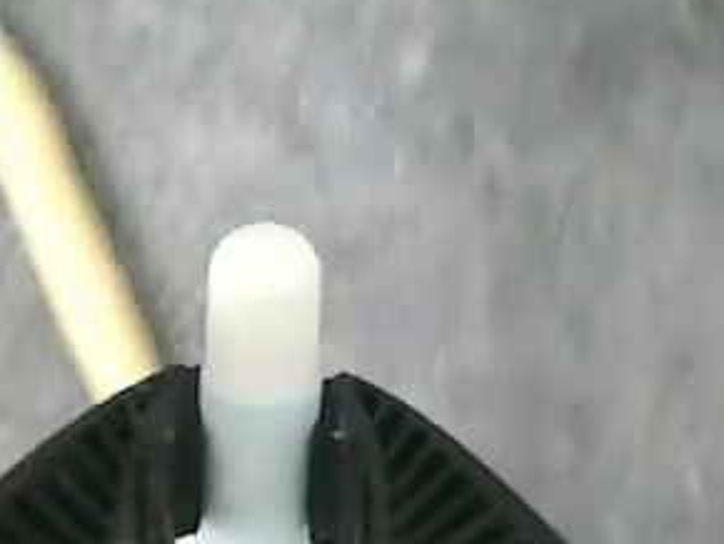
I want to know how far the spot at pixel (210, 490) is from the camera.
12.8cm
Could you check which is nearer to the camera, the spot at pixel (567, 437) or the pen seen at (260, 308)?
The pen seen at (260, 308)
So which is further, the spot at pixel (443, 160) or the spot at pixel (113, 487)?
The spot at pixel (443, 160)
Work out how far the spot at pixel (153, 273) is from the camera's viewpoint.
19.3cm
Depth to the spot at pixel (575, 365), please.
20.5cm
What depth does the camera see the spot at pixel (176, 205) at?
18.8cm
Not the pixel distance, the real one: how far is the pen seen at (260, 308) from the spot at pixel (575, 365)?
10.1cm
